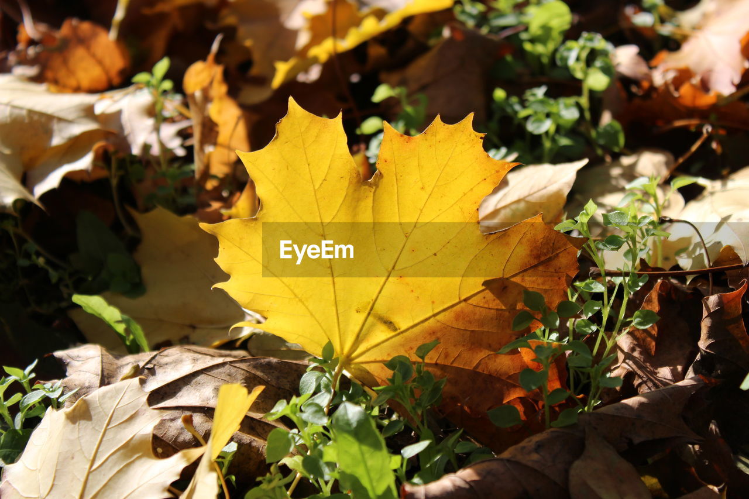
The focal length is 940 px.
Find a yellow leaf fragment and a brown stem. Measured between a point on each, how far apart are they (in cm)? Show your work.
Yellow leaf fragment: pixel (393, 253), depth ≈ 29.0 cm
Brown stem: pixel (668, 274), depth ≈ 30.2 cm
Offset across the image ≈ 8.9 cm
Depth offset = 30.2 − 29.0 = 1.2 cm
Straight-line distance = √(offset across the image² + depth offset²) = √(8.9² + 1.2²) = 9.0 cm
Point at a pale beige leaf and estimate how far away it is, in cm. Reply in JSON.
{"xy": [171, 287], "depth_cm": 37.3}
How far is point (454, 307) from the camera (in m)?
0.29
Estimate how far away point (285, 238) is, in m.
0.29
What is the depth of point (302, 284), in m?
0.29
